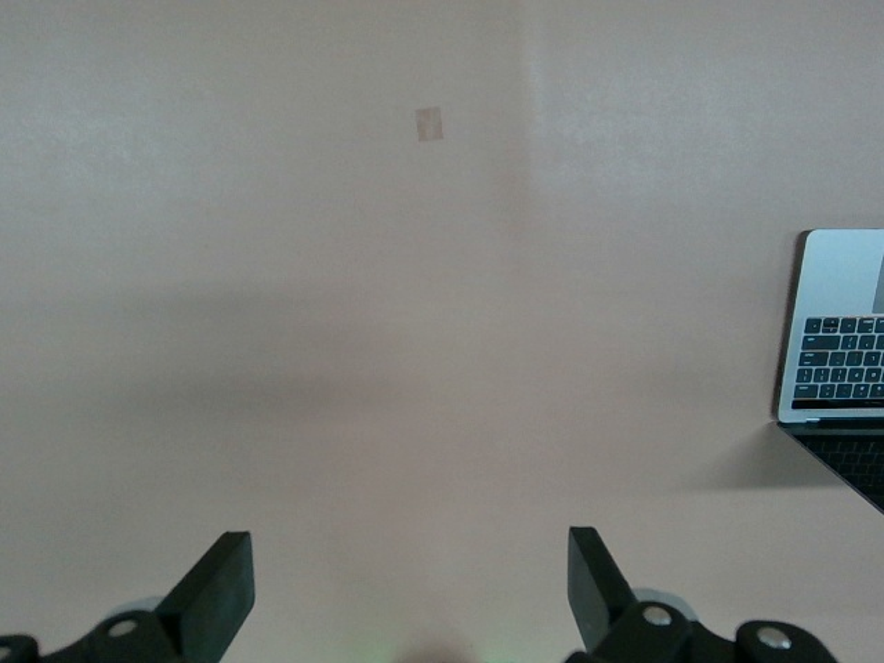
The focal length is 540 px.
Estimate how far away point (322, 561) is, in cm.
62.6
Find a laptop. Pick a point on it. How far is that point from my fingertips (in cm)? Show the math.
Where the fingertips would meet: at (412, 539), depth ≈ 16.4 cm
Laptop: at (830, 404), depth ≈ 58.2 cm
Forward = object depth - fingertip depth = 58.2 - 16.4 = 41.8 cm
Right of the fingertips ≈ 43.3 cm
Down from the fingertips ≈ 1.1 cm
Straight-line distance = sqrt(forward^2 + right^2 + down^2) = sqrt(41.8^2 + 43.3^2 + 1.1^2) = 60.2 cm
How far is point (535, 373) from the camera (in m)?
0.574
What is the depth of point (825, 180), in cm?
53.1
